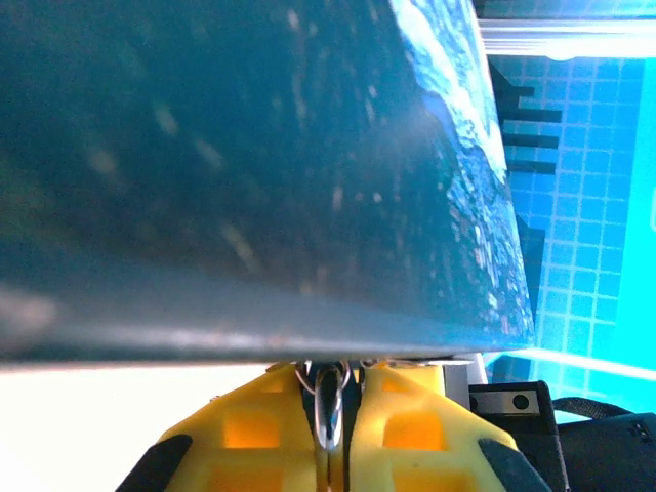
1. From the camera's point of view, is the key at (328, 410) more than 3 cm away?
Yep
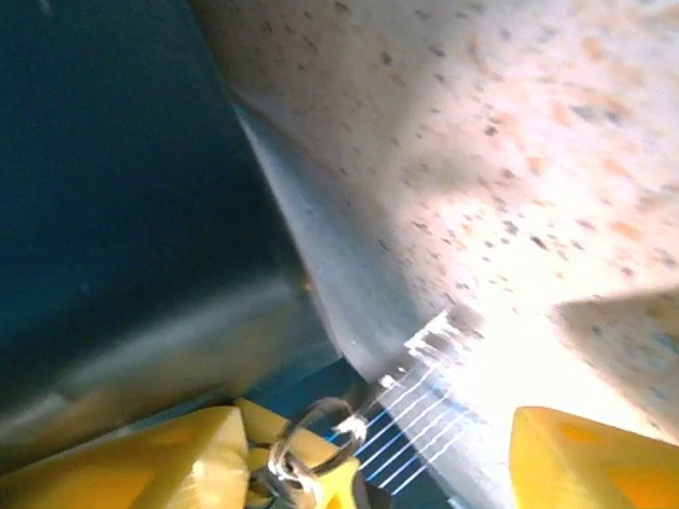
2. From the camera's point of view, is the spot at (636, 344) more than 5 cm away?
Yep
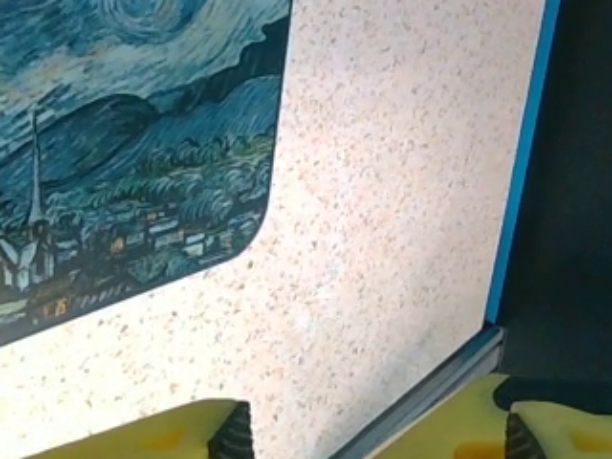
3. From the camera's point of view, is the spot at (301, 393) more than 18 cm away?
Yep
